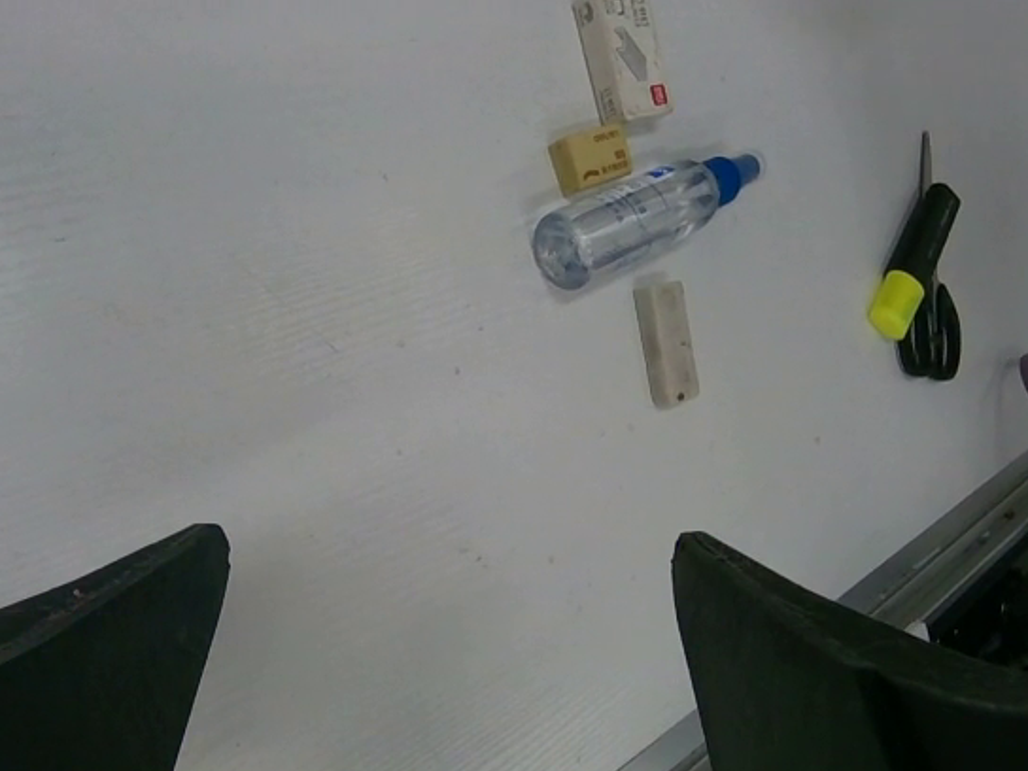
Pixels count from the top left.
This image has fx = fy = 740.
Taking its longest dimension, the pale eraser seen at (658, 301) measures about 0.053 m.
The span of the pale eraser seen at (658, 301) from edge to edge is 0.023 m.
